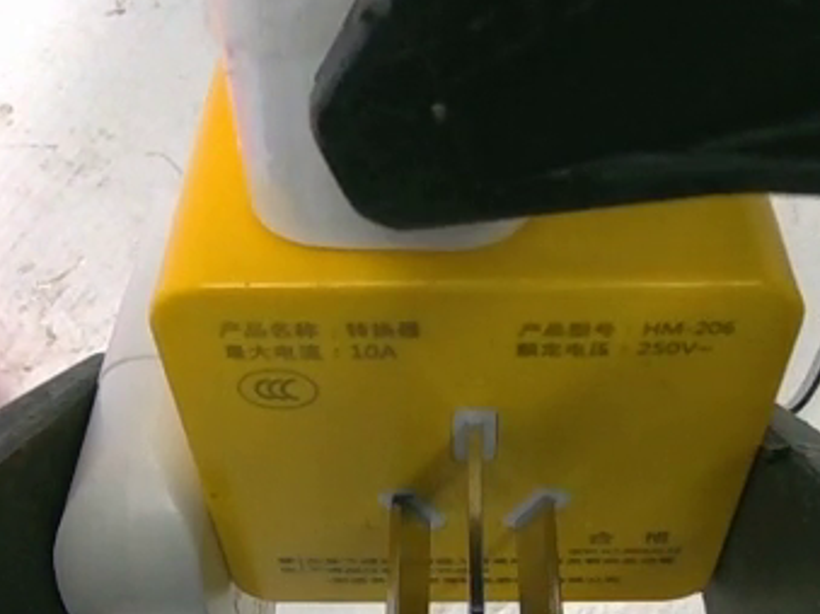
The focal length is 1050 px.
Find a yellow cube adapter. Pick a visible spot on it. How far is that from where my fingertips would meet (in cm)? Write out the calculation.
Where the fingertips would meet: at (412, 383), depth ≈ 14.9 cm
Yellow cube adapter: at (487, 407), depth ≈ 10.3 cm
Ahead = object depth − fingertip depth = 10.3 − 14.9 = -4.6 cm
Right of the fingertips ≈ 0.9 cm
Down from the fingertips ≈ -0.3 cm
Straight-line distance = √(ahead² + right² + down²) = √((-4.6)² + 0.9² + (-0.3)²) = 4.7 cm
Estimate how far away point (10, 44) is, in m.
0.338
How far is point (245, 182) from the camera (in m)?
0.099
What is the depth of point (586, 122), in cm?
6.9
